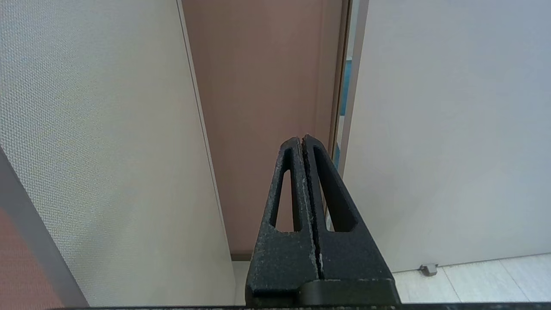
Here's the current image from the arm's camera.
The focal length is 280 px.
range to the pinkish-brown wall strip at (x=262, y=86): 0.62 m
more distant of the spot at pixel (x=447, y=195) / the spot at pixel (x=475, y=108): The spot at pixel (x=447, y=195)
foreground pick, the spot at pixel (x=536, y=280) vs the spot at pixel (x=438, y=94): The spot at pixel (x=438, y=94)
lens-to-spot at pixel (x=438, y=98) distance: 0.54 m
